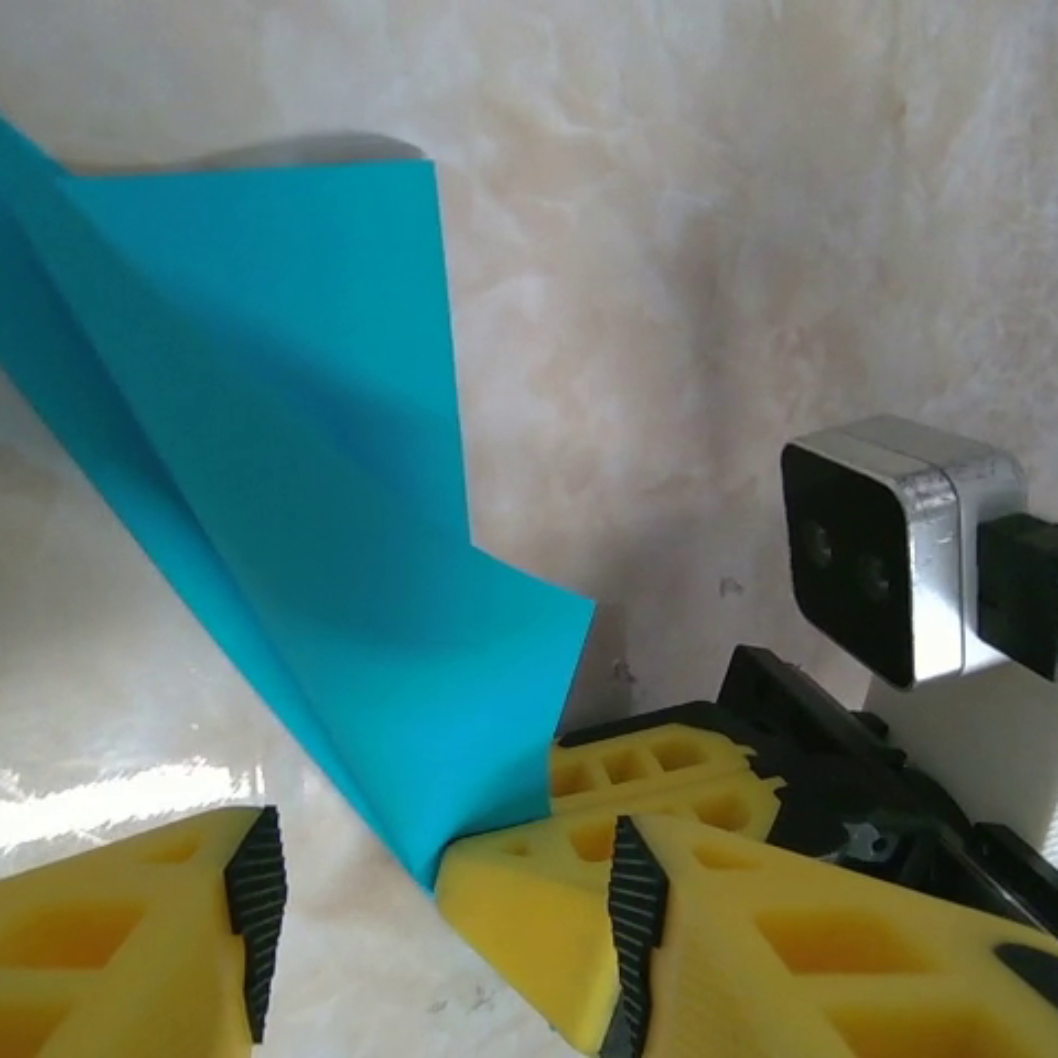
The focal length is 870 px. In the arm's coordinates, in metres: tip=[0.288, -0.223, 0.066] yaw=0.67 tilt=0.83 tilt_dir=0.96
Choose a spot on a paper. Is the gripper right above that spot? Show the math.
Paper: pixel (164, 351)
Spot straight below the gripper: (191, 704)
Error right in the image ≈ -0.007 m
Error up in the image ≈ 0.052 m
Image right, in the arm's axes = (cos(yaw), sin(yaw)) = (cos(0.67), sin(0.67)) = (0.784, 0.621)
Image up, in the arm's axes = (-sin(yaw), cos(yaw)) = (-0.621, 0.784)
Move = error right * image right + error up * image up = -0.007 * (0.784, 0.621) + 0.052 * (-0.621, 0.784) = (-0.038, 0.036) m
New position = tip + move = (0.288, -0.223) + (-0.038, 0.036) = (0.250, -0.187) m
Length of the move = sqrt((-0.038)^2 + 0.036^2) = 0.052 m
Lined up (within 0.02 m)? 0.052 >= 0.02, so no
